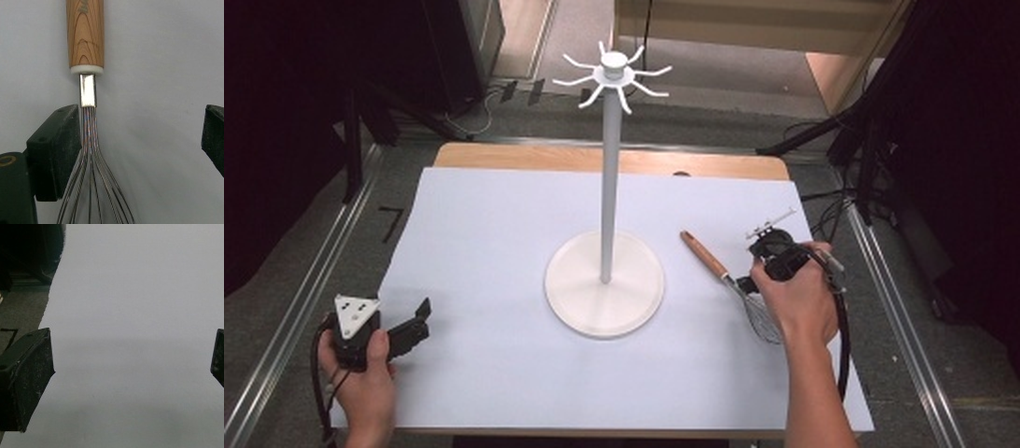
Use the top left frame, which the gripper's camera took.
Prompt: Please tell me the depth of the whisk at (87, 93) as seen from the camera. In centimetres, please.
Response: 12.3 centimetres.

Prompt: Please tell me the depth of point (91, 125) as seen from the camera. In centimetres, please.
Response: 12.4 centimetres.

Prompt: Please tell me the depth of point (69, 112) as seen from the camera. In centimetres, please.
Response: 9.4 centimetres.

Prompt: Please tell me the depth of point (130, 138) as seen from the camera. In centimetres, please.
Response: 13.9 centimetres.

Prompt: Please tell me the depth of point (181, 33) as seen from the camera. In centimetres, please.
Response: 14.1 centimetres.

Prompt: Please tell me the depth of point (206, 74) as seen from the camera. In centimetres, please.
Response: 14.1 centimetres.

